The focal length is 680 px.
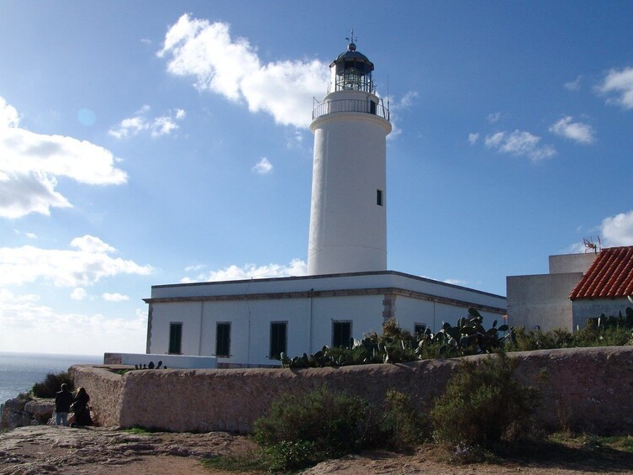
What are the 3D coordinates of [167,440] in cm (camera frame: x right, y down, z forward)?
(-253, 345, 1149)

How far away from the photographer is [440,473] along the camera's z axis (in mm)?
7079

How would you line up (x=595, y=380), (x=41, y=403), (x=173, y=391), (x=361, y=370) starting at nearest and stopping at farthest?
1. (x=595, y=380)
2. (x=361, y=370)
3. (x=173, y=391)
4. (x=41, y=403)

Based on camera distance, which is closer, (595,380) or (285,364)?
(595,380)

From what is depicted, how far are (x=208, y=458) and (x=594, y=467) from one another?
554 centimetres

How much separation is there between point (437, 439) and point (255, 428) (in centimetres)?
295

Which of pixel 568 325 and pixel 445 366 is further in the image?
pixel 568 325

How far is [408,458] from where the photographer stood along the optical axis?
8020 millimetres

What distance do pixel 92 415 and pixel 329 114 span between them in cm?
1368

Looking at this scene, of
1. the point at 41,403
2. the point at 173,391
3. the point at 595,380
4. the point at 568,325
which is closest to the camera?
the point at 595,380

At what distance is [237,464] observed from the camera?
30.0 feet

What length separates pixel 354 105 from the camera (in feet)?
81.3

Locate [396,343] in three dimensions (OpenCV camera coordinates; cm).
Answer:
(133, 176, 1122)

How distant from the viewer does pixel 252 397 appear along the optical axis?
1129 cm

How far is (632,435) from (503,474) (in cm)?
208

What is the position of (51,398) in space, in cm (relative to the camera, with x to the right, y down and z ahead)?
(-758, 462, 1932)

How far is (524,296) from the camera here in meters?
16.1

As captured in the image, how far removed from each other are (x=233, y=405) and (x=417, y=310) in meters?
10.3

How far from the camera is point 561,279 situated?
1576 cm

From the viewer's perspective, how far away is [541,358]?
8.72 meters

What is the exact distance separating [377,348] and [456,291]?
12008 mm

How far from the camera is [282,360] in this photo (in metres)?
11.7

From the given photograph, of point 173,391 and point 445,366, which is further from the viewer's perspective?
point 173,391
